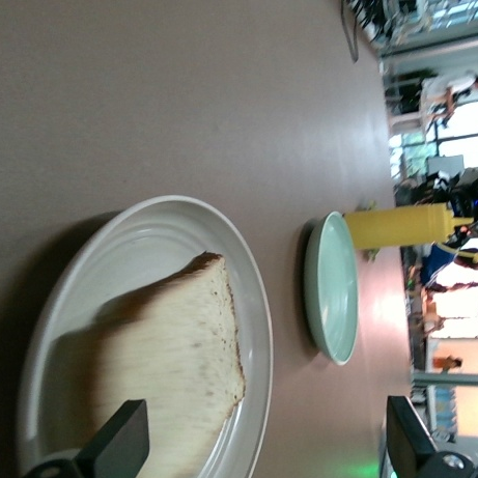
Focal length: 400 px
Question: Operator question: how far should I jog the arm left/right and up/down to center on the plate seen at (261,311)?
Answer: 1.6 centimetres to the left, 0.4 centimetres up

Question: Teleop check — nudging the hand 10 centimetres forward, would it still be short of the slice seen at (174,368)? (Y/N)
Answer: N

Question: Which side would I find the slice seen at (174,368) on relative to my fingers, left or right?
Answer: left

Question: Guess how far the plate seen at (261,311) is from the lens.
Answer: approx. 31.4 centimetres

